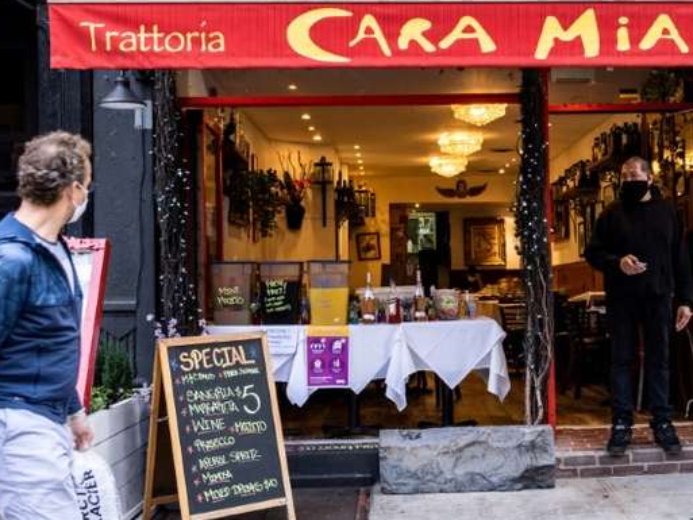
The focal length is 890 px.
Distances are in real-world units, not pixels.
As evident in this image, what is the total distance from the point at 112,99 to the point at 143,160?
0.68 meters

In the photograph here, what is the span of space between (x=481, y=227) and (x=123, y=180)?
1124 cm

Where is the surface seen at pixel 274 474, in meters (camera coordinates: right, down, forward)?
(-0.39, 1.18, 4.88)

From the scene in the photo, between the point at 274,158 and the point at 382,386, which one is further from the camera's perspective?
the point at 274,158

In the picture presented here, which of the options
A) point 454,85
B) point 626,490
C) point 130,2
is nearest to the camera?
point 130,2

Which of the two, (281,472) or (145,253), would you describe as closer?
(281,472)

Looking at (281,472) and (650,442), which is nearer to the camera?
(281,472)

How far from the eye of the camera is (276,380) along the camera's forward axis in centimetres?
597

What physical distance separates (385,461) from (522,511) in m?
0.90

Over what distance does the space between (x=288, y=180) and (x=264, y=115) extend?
1.29 meters

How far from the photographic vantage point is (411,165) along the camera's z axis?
13560mm

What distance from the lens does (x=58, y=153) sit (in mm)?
2911

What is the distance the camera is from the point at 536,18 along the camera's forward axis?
4501 mm

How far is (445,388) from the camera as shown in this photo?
20.3 ft

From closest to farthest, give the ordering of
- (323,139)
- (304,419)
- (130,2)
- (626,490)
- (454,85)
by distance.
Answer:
(130,2) < (626,490) < (304,419) < (454,85) < (323,139)

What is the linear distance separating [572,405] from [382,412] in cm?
163

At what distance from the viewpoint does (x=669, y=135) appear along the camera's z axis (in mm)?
7040

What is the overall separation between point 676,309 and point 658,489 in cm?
157

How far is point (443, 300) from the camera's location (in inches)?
242

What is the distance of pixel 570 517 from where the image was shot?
4828 millimetres

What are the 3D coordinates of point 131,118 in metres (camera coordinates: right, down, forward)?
(-1.41, -0.93, 5.93)

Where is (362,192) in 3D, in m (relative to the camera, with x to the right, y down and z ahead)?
(0.25, -1.03, 13.64)

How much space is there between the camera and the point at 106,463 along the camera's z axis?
4.42m
